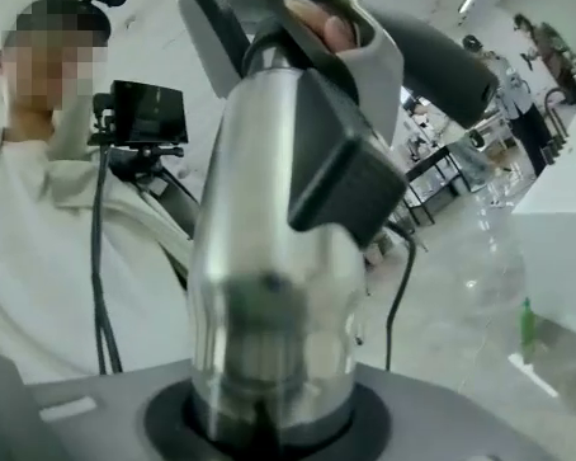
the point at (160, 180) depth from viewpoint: 11.8 inches
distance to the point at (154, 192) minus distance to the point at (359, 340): -41.0 inches
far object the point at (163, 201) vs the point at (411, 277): The point at (411, 277)
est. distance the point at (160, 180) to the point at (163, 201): 1.5 inches
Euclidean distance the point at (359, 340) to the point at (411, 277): 33.0 inches
